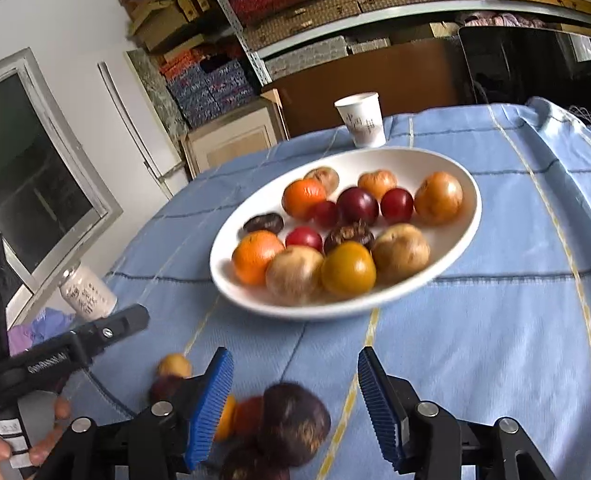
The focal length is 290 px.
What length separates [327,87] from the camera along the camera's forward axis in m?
1.177

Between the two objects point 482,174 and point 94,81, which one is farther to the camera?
point 94,81

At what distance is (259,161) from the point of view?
0.619 metres

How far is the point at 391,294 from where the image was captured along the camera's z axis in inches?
6.12

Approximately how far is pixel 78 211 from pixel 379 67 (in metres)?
1.561

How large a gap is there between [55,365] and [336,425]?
16.7cm

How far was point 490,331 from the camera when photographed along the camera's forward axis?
143 millimetres

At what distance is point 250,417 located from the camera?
13.5 centimetres

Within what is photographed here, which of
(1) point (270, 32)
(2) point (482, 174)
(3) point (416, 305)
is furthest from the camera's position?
(1) point (270, 32)

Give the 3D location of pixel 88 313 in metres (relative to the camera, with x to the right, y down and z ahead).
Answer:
(-0.300, 0.095, 0.329)

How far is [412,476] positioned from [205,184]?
0.664 meters

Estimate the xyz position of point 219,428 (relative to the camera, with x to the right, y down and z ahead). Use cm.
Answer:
(-4.6, 11.0, 14.0)

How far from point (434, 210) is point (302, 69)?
4.137 feet

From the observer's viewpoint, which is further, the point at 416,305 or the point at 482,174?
the point at 482,174

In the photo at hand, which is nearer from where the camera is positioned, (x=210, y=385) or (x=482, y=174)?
(x=210, y=385)

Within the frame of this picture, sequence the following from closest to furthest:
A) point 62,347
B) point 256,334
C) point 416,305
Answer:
point 62,347
point 416,305
point 256,334

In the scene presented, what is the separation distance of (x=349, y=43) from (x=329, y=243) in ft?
4.205

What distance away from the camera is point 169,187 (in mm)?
1558

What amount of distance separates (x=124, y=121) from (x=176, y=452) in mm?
1684

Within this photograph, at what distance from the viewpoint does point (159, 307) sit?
31.3cm

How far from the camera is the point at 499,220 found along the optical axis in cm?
21.3

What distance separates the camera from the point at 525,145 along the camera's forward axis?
293 mm

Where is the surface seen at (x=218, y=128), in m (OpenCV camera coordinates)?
(-0.404, -0.605, 1.428)
